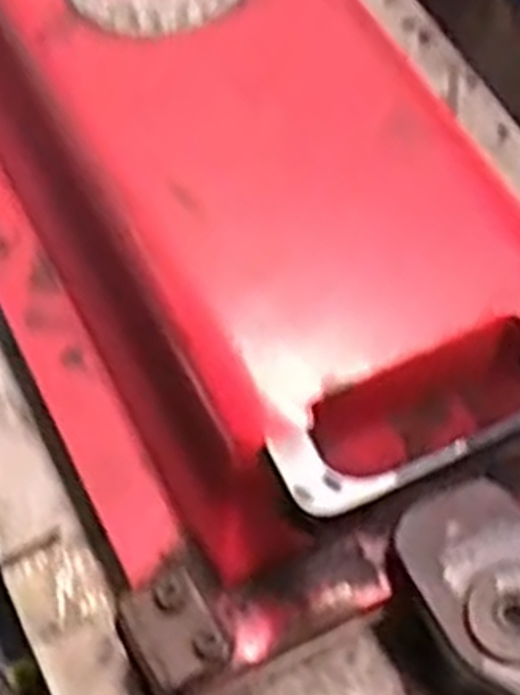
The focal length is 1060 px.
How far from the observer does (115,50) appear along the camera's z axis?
1.831ft

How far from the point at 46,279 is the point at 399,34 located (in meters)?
0.322

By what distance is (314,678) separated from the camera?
0.500m

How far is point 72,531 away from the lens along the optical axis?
0.545 m

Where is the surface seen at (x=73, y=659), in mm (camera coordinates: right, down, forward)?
(-92, 154, 505)

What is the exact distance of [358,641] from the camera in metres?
0.510

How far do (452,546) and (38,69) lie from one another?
0.310 metres

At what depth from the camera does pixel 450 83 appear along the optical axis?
0.730 m

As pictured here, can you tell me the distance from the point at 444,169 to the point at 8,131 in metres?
0.262

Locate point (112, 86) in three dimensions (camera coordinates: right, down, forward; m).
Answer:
(-0.073, -0.127, 0.546)

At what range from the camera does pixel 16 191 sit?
61.4cm

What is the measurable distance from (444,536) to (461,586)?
2.9cm

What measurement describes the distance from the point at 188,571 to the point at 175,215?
16.3cm

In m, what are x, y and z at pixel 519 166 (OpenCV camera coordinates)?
(0.161, -0.110, 0.685)

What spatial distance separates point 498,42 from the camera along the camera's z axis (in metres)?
0.813

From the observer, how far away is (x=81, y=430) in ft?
1.769

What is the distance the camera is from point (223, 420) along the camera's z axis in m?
0.438
